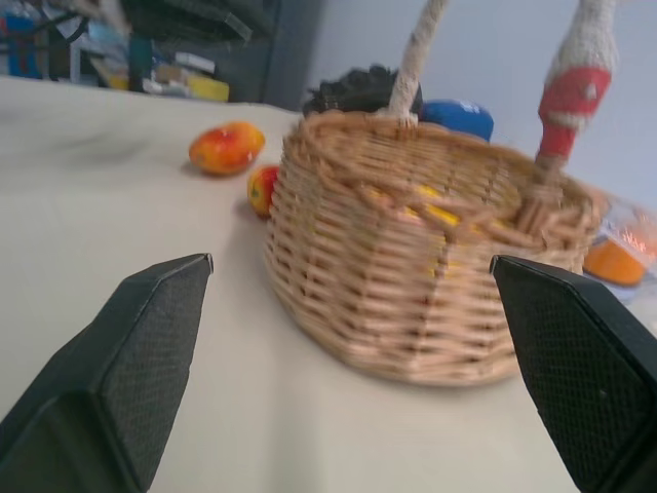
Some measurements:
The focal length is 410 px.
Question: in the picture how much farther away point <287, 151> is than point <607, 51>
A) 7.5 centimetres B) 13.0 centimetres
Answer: A) 7.5 centimetres

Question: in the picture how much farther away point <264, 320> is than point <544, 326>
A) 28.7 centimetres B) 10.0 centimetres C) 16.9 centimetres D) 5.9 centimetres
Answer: C) 16.9 centimetres

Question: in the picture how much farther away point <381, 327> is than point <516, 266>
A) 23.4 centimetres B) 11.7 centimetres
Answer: B) 11.7 centimetres

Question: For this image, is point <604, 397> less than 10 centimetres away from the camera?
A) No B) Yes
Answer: B) Yes

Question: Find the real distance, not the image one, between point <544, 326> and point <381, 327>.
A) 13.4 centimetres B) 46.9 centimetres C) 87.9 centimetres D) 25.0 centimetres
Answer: A) 13.4 centimetres

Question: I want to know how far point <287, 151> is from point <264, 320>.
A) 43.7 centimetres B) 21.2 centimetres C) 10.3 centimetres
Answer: C) 10.3 centimetres

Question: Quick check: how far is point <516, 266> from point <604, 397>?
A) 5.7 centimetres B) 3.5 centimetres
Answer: B) 3.5 centimetres

